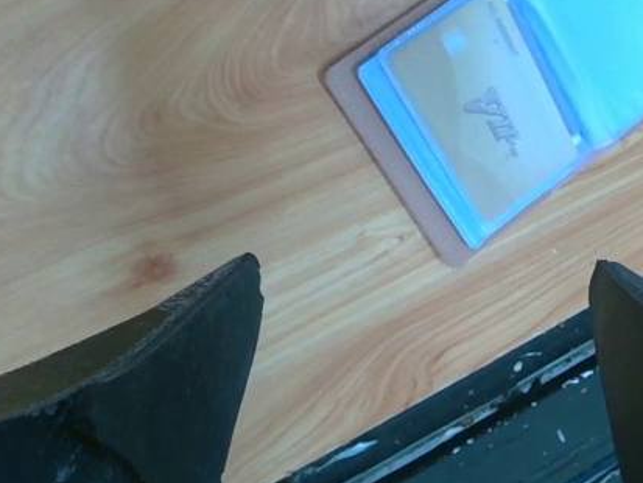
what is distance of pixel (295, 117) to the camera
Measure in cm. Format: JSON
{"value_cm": 26.6}
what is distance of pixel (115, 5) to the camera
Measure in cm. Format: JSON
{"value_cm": 24.1}
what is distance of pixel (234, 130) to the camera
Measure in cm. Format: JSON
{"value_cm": 26.2}
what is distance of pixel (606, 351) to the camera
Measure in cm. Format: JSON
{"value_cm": 12.9}
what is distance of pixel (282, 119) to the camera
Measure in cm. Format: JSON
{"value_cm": 26.5}
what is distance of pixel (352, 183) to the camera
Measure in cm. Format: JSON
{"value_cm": 27.9}
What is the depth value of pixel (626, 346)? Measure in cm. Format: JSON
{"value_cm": 11.7}
